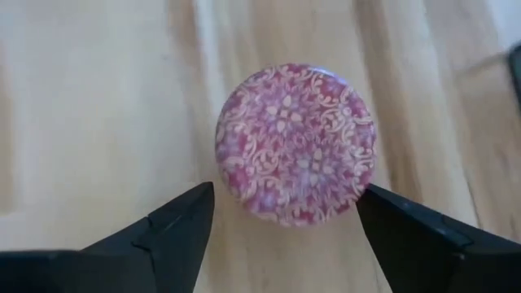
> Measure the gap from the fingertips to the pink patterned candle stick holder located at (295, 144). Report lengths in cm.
2.9 cm
